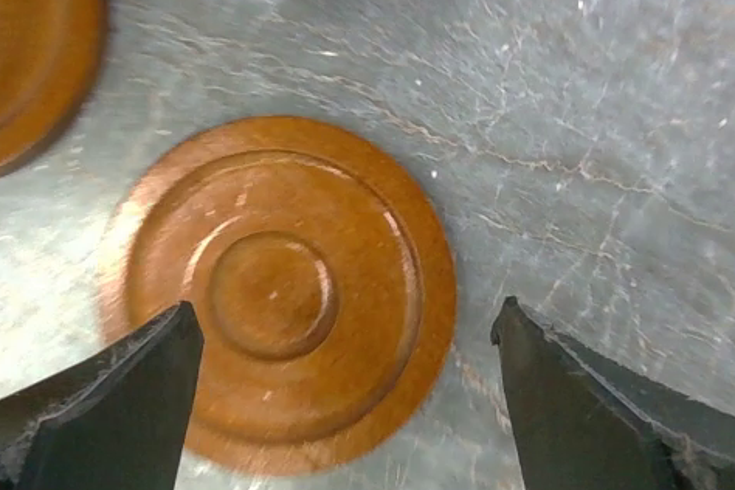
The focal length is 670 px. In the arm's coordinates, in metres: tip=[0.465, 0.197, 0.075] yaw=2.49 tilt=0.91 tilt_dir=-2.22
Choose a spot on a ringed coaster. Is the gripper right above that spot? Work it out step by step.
Ringed coaster: at (273, 228)
Spot straight below the gripper: (349, 301)
Gap right in the picture ≈ -0.023 m
Gap up in the picture ≈ 0.022 m
Picture right, in the arm's axes = (cos(yaw), sin(yaw)) = (cos(2.49), sin(2.49)) = (-0.795, 0.606)
Picture up, in the arm's axes = (-sin(yaw), cos(yaw)) = (-0.606, -0.795)
Move = gap right × picture right + gap up × picture up = -0.023 × (-0.795, 0.606) + 0.022 × (-0.606, -0.795) = (0.005, -0.031) m
New position = tip + move = (0.465, 0.197) + (0.005, -0.031) = (0.470, 0.166) m
Length of the move = √(0.005² + (-0.031)²) = 0.031 m
Lined up (within 0.02 m)? 0.031 ≥ 0.02, so no
